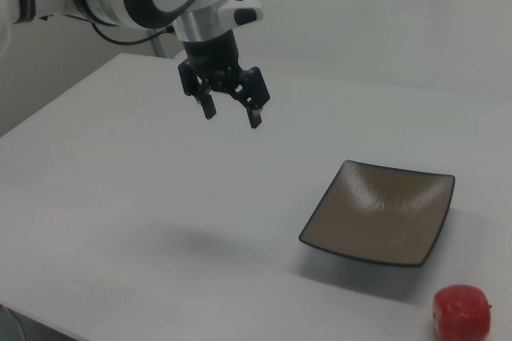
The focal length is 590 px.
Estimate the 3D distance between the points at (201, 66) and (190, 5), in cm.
10.2
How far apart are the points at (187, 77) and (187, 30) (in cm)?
12.9
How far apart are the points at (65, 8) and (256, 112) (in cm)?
30.9
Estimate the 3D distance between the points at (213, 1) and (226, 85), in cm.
13.6
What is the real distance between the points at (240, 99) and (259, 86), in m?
0.039
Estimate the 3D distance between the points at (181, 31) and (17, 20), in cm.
20.9
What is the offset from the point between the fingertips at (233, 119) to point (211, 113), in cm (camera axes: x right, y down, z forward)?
-3.9, -1.1, 1.7
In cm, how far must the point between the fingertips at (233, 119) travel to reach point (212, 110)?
4.5
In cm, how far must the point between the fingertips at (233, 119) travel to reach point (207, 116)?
4.6
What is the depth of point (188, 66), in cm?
92.5
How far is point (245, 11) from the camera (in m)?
0.831
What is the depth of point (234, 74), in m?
0.876
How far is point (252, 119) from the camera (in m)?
0.915
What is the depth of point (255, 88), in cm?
87.2
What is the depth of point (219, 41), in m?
0.841
